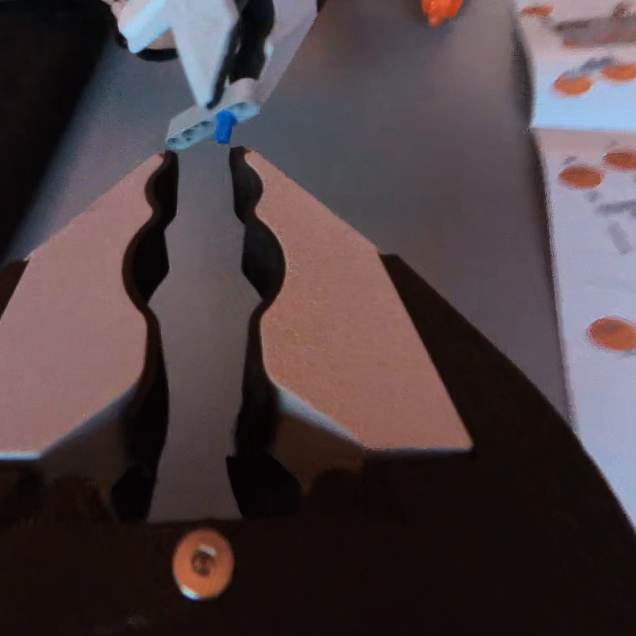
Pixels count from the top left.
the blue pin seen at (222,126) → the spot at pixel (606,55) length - 21.8 centimeters.
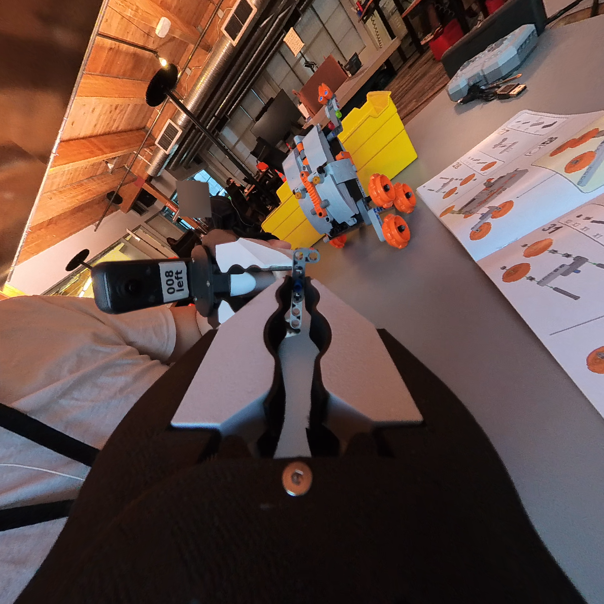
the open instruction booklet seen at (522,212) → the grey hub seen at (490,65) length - 31.6 centimeters.
